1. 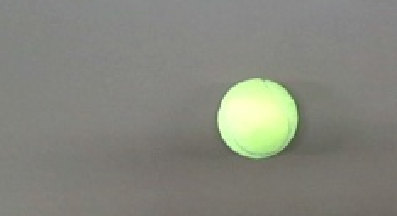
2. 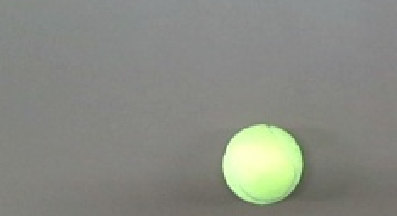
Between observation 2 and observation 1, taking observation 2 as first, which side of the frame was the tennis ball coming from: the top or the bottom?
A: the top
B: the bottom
B: the bottom
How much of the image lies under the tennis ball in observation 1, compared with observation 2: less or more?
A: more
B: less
A: more
